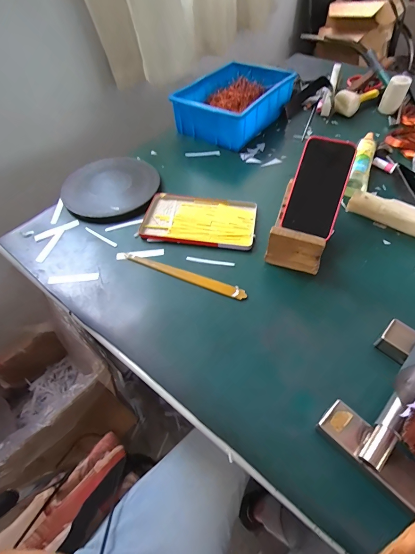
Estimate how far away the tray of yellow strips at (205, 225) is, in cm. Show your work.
Edge pixels: (144, 214), (255, 226)
True span across the line of sight ≈ 20.6 cm
Span in pixels = √((255 - 144)² + (226 - 214)²) = 112 px
Focal length ≈ 290 px
Depth = focal length × true span / span in pixels = 290 × 20.6 / 112 = 53.3 cm
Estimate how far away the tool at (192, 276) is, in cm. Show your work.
Edge pixels: (125, 256), (247, 296)
True span across the line of sight ≈ 20.5 cm
Span in pixels = √((247 - 125)² + (296 - 256)²) = 128 px
Depth = focal length × true span / span in pixels = 290 × 20.5 / 128 = 46.4 cm
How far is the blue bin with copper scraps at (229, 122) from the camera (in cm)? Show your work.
Edge pixels: (169, 99), (290, 99)
True span across the line of sight ≈ 30.6 cm
Span in pixels = 290 - 169 = 121 px
Depth = focal length × true span / span in pixels = 290 × 30.6 / 121 = 73.3 cm
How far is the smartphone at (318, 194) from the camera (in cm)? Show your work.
Edge pixels: (333, 139), (304, 234)
True span across the line of sight ≈ 16.1 cm
Span in pixels = √((333 - 304)² + (234 - 139)²) = 99 px
Depth = focal length × true span / span in pixels = 290 × 16.1 / 99 = 47.2 cm
